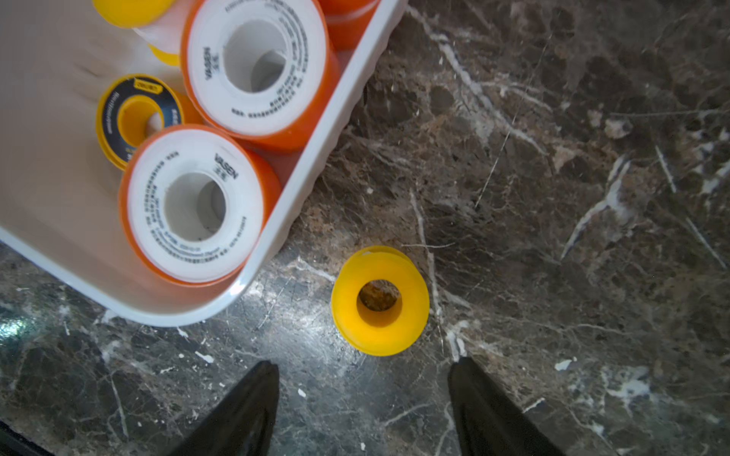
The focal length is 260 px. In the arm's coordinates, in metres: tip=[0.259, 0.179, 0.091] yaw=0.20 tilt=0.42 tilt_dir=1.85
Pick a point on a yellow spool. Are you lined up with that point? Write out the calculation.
Yellow spool: pixel (381, 333)
Where the gripper would land: (369, 304)
Gap right in the image ≈ 0.007 m
Gap up in the image ≈ -0.011 m
Image right, in the arm's axes = (cos(yaw), sin(yaw)) = (cos(0.20), sin(0.20)) = (0.980, 0.199)
Image up, in the arm's axes = (-sin(yaw), cos(yaw)) = (-0.199, 0.980)
Move = gap right × image right + gap up × image up = 0.007 × (0.980, 0.199) + (-0.011) × (-0.199, 0.980) = (0.009, -0.009) m
Goal = tip + move = (0.259, 0.179) + (0.009, -0.009) = (0.268, 0.170) m
Distance to move = √(0.009² + (-0.009)²) = 0.013 m
Lined up (within 0.02 m)? 0.013 < 0.02, so yes
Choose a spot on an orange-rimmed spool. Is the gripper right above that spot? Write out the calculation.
Orange-rimmed spool: pixel (199, 190)
Where the gripper would land: (369, 304)
Gap right in the image ≈ -0.086 m
Gap up in the image ≈ 0.065 m
Image right, in the arm's axes = (cos(yaw), sin(yaw)) = (cos(0.20), sin(0.20)) = (0.980, 0.199)
Image up, in the arm's axes = (-sin(yaw), cos(yaw)) = (-0.199, 0.980)
Move = gap right × image right + gap up × image up = -0.086 × (0.980, 0.199) + 0.065 × (-0.199, 0.980) = (-0.097, 0.047) m
Goal = tip + move = (0.259, 0.179) + (-0.097, 0.047) = (0.162, 0.226) m
Distance to move = √((-0.097)² + 0.047²) = 0.108 m
Lined up (within 0.02 m)? 0.108 ≥ 0.02, so no
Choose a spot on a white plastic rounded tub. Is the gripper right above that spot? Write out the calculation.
White plastic rounded tub: pixel (64, 54)
Where the gripper would land: (369, 304)
Gap right in the image ≈ -0.168 m
Gap up in the image ≈ 0.136 m
Image right, in the arm's axes = (cos(yaw), sin(yaw)) = (cos(0.20), sin(0.20)) = (0.980, 0.199)
Image up, in the arm's axes = (-sin(yaw), cos(yaw)) = (-0.199, 0.980)
Move = gap right × image right + gap up × image up = -0.168 × (0.980, 0.199) + 0.136 × (-0.199, 0.980) = (-0.192, 0.100) m
Goal = tip + move = (0.259, 0.179) + (-0.192, 0.100) = (0.067, 0.279) m
Distance to move = √((-0.192)² + 0.100²) = 0.216 m
Lined up (within 0.02 m)? 0.216 ≥ 0.02, so no
